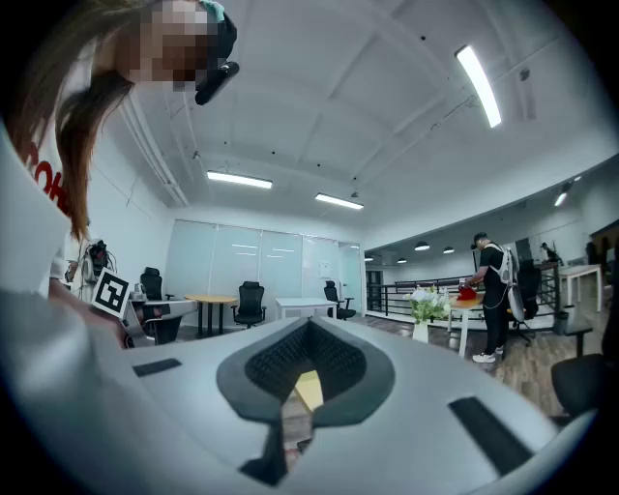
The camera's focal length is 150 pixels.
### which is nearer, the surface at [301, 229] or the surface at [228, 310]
The surface at [228, 310]

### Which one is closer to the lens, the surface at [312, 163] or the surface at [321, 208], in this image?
The surface at [312, 163]

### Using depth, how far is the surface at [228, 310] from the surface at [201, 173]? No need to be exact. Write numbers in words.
Eleven feet

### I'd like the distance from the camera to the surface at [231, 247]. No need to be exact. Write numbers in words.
Ten feet

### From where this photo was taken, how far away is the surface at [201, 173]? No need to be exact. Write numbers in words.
Nine feet

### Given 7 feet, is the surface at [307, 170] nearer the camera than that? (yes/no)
No

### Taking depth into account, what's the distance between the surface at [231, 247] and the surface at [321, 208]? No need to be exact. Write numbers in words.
Nine feet

